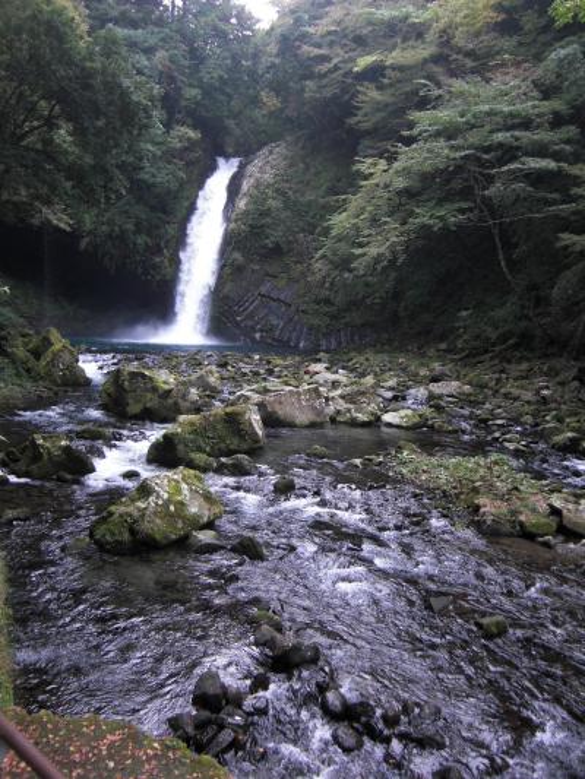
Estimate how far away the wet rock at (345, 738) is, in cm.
275.0
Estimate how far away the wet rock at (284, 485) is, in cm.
630.7
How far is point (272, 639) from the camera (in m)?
3.419
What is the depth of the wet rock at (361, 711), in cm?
292.4
